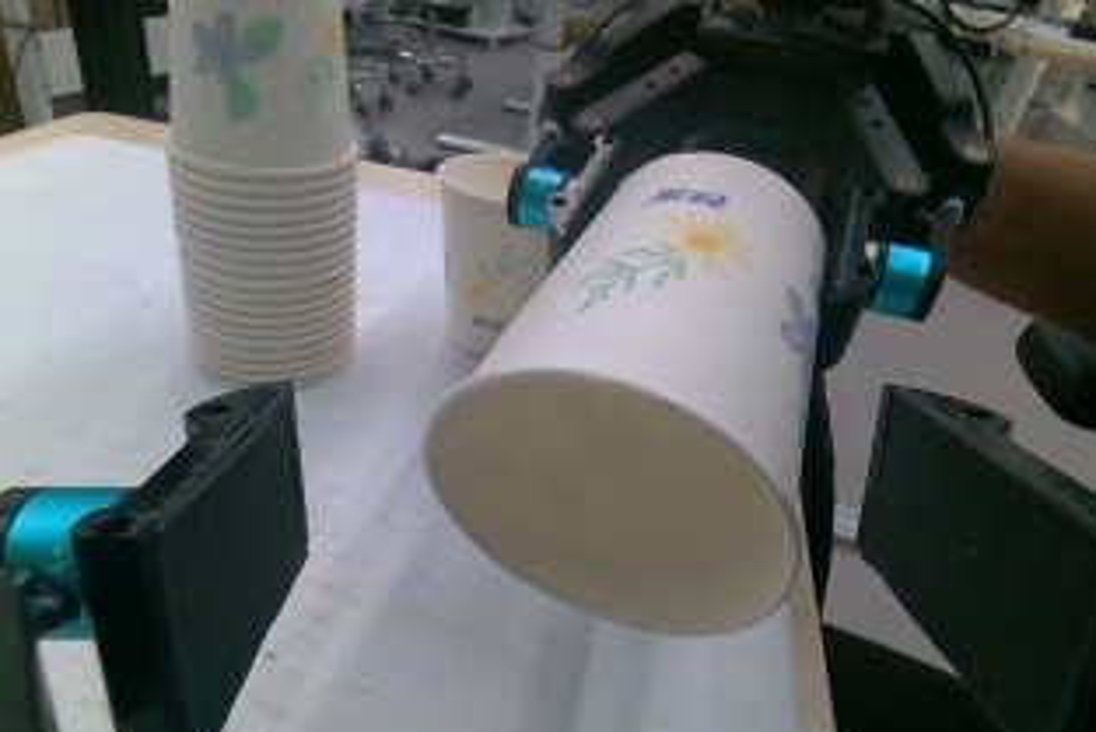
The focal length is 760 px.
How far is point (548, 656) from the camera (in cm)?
23.1
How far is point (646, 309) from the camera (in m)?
0.120
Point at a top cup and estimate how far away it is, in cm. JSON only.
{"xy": [260, 92], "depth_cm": 26.1}
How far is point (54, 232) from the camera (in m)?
0.422
